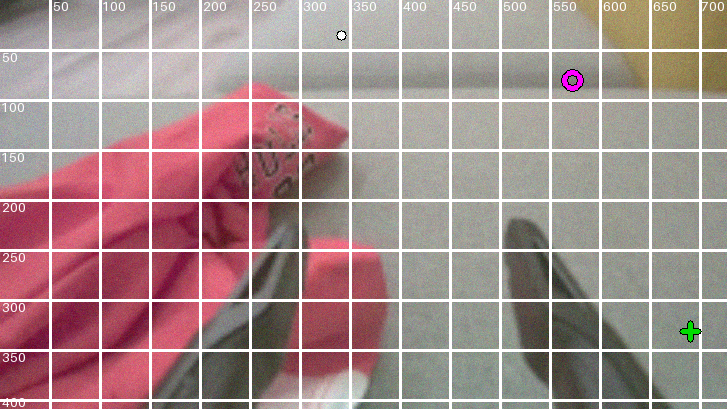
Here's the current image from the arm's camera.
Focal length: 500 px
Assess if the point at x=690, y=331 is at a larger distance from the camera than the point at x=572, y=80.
no
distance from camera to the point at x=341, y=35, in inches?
26.1 in
